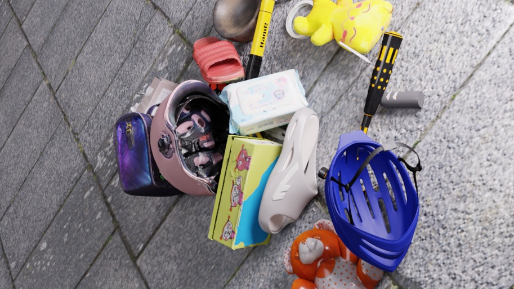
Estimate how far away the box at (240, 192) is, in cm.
107.6
